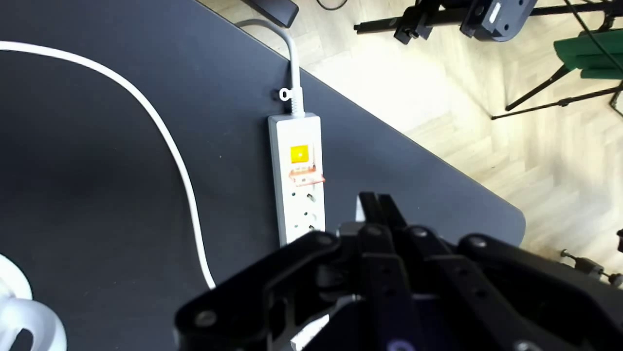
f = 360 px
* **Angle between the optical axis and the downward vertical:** 29°
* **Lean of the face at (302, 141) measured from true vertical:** 82°
